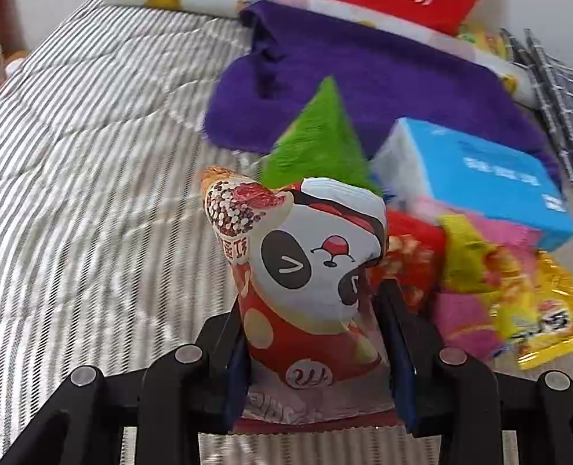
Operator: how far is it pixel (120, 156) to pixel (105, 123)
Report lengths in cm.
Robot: 4.2
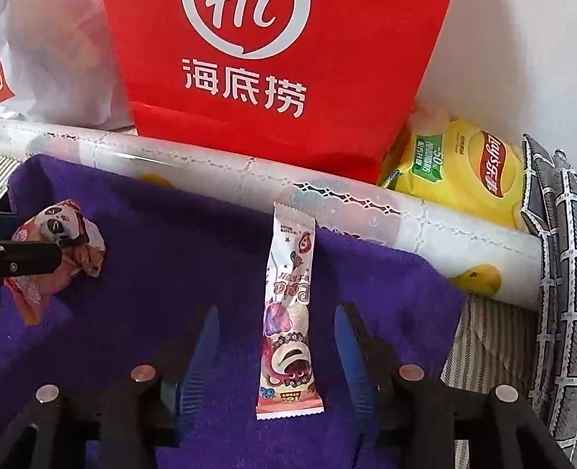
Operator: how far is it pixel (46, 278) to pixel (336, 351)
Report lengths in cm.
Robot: 18.8
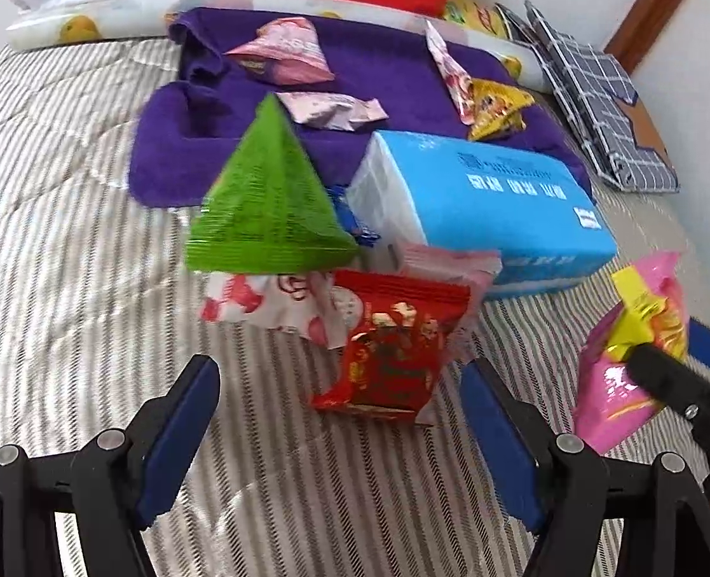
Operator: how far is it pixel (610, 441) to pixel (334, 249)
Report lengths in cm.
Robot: 15.5
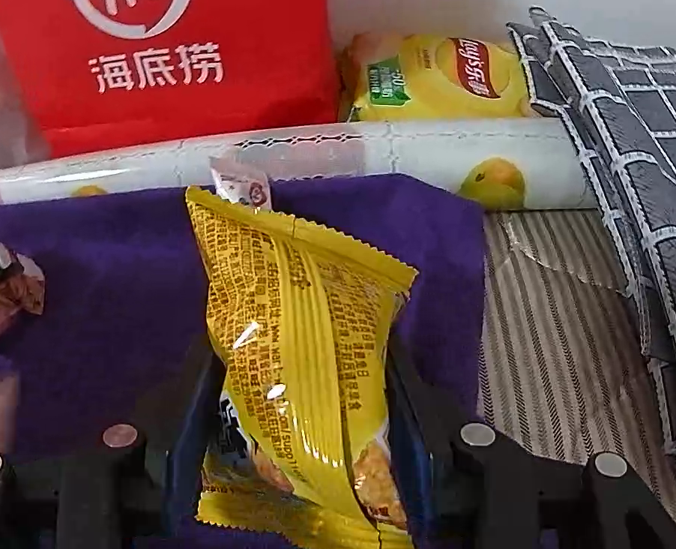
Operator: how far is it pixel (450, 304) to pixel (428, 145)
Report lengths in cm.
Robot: 10.2
